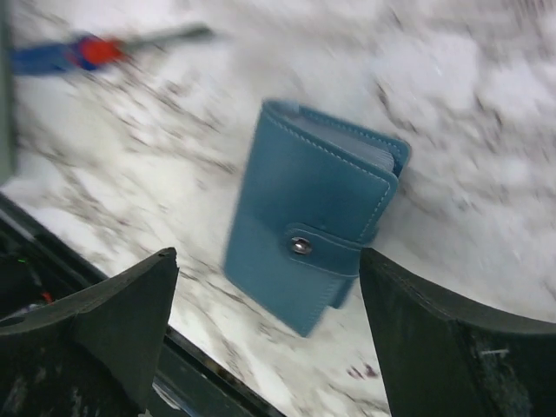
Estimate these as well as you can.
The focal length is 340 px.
the wallet located at (319,186) width (real) - 7 centimeters
max dimension of the wallet located at (319,186) - 11 centimeters
depth order the wallet located at (319,186) vs the screwdriver located at (89,52) - farther - The screwdriver
